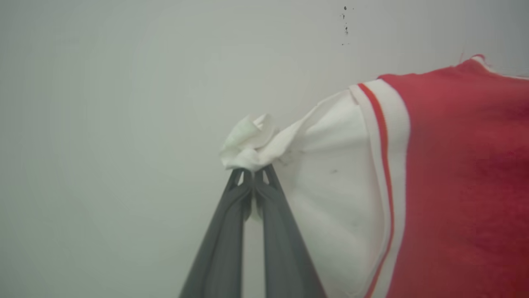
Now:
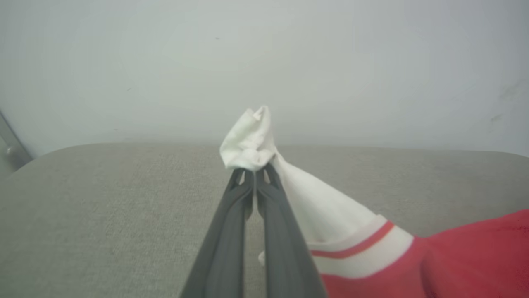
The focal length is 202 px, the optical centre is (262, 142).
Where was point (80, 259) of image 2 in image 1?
out of view
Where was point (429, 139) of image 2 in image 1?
out of view
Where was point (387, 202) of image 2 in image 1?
out of view
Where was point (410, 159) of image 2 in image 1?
out of view
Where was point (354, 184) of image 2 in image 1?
out of view
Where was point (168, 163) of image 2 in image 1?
out of view
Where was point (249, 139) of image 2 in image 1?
moved
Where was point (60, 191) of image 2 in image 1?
out of view
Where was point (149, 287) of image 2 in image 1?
out of view
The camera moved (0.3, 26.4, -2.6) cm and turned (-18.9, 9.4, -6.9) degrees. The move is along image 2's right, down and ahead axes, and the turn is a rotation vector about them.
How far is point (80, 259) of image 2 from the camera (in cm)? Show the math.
In image 1: out of view, so can't triangulate
Depth ≈ 18.6 cm
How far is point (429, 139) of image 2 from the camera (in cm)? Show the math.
In image 1: out of view, so can't triangulate
Depth ≈ 61.5 cm
